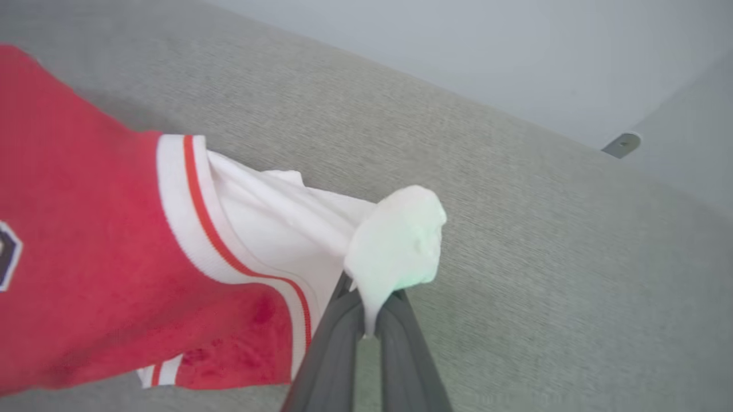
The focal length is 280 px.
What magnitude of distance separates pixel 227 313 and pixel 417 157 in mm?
164

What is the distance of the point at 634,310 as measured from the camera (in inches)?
7.63

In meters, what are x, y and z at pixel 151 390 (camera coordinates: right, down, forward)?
(-0.107, 0.093, 0.137)

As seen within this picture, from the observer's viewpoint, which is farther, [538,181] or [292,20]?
[292,20]

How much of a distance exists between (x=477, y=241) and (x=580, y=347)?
9.2 centimetres

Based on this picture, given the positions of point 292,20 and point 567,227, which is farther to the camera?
point 292,20

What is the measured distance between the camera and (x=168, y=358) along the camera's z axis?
0.456 feet

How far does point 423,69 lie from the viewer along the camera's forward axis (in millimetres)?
418

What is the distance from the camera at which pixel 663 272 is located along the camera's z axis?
0.21 m

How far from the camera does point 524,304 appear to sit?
0.594 feet

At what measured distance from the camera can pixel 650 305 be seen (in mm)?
198

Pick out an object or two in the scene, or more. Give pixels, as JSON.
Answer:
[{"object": "white sleeve", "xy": [275, 229]}]

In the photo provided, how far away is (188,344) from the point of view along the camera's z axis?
0.466 feet

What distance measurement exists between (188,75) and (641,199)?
40.8 cm

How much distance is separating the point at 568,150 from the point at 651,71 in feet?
0.62

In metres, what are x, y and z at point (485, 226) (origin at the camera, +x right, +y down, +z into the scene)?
(0.086, 0.014, 0.201)

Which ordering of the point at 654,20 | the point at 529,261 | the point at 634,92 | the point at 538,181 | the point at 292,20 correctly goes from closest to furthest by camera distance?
the point at 529,261
the point at 538,181
the point at 654,20
the point at 634,92
the point at 292,20

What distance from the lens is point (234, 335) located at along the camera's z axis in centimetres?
15.0
